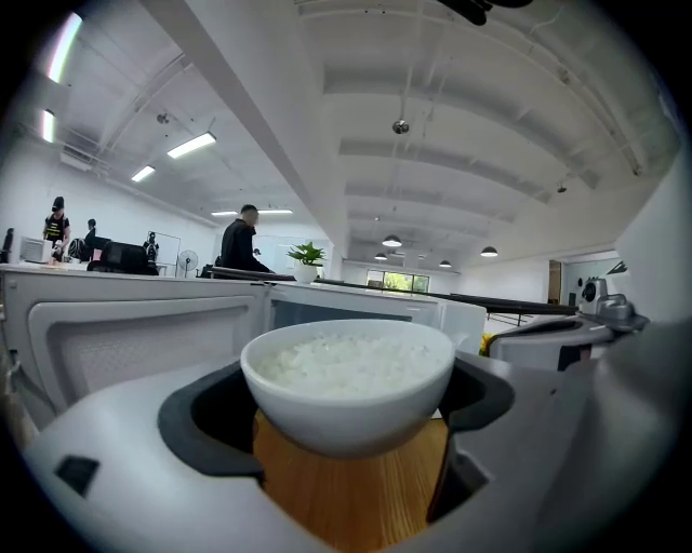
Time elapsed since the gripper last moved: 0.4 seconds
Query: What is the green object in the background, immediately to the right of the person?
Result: It is a leafy plant in a white pot.
Query: Which one is more in the foreground, the white microwave @ (367,306) or the point at (278,132)? Reply in plain English.
Result: From the camera's viewpoint, the closer of the white microwave @ (367,306) and the point at (278,132) is the white microwave @ (367,306).
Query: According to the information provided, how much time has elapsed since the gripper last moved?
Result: The elapsed time since the gripper last moved is 0.4 seconds.
Query: I'd like the distance from the camera to the point at (279,147). Reply in plain English.
Result: The camera is separated from the point at (279,147) by 118.9 cm.
Query: How far away does the point at (404,179) sit from the point where this was shot? Reply in plain English.
Result: The estimated depth of the point at (404,179) from the camera is 351.3 cm.
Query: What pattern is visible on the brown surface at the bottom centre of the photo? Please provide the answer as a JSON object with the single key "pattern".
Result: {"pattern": "wood grain"}
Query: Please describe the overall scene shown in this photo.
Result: The photo is a wide, fisheye view of a bright indoor workspace with white walls and a high white ceiling fitted with lights. In the foreground, a white bowl of rice sits between the dark-padded jaws of a gripper above a wooden surface. Behind it are pale equipment, a potted plant and a person in dark clothing.
